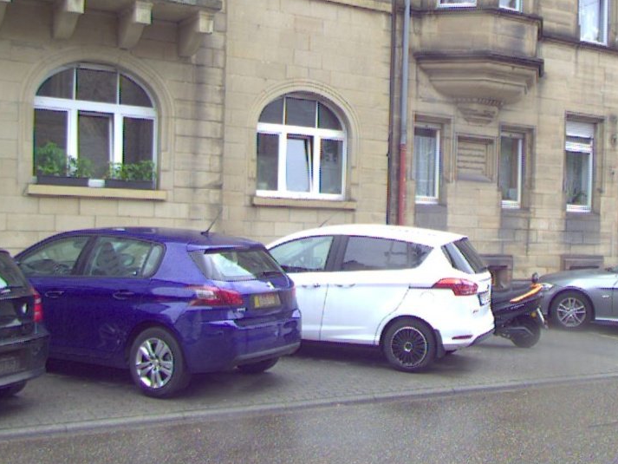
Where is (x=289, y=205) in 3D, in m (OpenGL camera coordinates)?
(-0.34, 0.45, -15.59)

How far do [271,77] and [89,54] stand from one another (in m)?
3.37

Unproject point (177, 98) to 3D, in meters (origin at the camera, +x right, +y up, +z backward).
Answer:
(-2.14, 2.10, -14.02)

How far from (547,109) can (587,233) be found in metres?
2.95

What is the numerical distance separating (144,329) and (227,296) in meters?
0.84

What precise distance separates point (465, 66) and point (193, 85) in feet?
18.7

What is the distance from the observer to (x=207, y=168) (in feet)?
47.0

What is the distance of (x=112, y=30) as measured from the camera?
13.4m

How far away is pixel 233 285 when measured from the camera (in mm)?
7873

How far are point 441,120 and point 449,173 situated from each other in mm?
1050

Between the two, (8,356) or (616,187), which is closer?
(8,356)

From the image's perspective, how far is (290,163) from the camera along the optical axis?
627 inches

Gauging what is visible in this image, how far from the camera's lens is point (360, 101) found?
53.6 ft

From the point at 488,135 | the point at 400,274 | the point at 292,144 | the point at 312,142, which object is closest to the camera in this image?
the point at 400,274

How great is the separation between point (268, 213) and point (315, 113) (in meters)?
2.50

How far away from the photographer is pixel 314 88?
15.9m

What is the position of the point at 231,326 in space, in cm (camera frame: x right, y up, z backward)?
(-70, -83, -782)

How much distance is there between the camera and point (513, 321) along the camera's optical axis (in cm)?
1168

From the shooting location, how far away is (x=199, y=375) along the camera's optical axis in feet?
28.4

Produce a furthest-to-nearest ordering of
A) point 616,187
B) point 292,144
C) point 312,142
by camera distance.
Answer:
point 616,187 → point 292,144 → point 312,142

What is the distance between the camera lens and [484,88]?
17204 mm

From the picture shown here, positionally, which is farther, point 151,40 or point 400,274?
point 151,40
